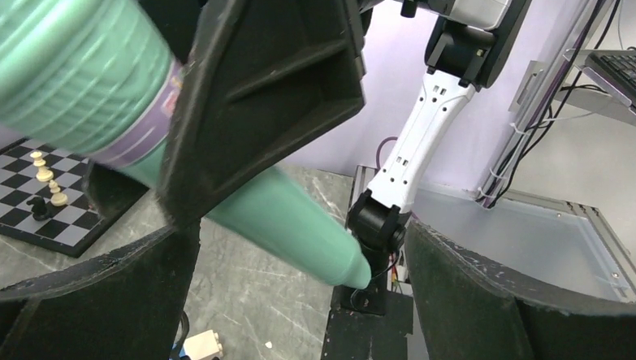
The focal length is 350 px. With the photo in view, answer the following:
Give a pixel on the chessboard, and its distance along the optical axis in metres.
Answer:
(13, 194), 0.597 metres

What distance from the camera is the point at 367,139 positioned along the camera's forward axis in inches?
31.47

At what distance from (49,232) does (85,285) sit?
1.988ft

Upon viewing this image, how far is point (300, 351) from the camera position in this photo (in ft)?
1.553

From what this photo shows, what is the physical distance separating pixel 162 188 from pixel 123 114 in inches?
0.78

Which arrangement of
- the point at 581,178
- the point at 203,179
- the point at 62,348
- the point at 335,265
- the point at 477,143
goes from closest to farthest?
the point at 62,348, the point at 203,179, the point at 335,265, the point at 477,143, the point at 581,178

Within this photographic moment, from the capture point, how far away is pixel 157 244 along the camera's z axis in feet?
0.358

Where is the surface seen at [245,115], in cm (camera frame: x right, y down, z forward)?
(-2.1, -1.9, 10.2)

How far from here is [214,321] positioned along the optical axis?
49.0 centimetres

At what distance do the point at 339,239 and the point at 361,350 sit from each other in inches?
16.01

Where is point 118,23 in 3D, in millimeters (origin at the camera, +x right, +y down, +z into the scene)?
(-45, -36, 79)

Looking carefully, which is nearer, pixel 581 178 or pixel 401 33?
pixel 401 33

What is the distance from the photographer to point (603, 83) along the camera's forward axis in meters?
0.479

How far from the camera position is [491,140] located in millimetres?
754

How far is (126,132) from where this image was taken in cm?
8.6

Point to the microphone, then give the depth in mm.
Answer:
(62, 63), 72 mm

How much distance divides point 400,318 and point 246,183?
1.608 feet

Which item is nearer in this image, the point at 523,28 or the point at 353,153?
the point at 523,28

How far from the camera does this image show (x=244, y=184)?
11.2 centimetres
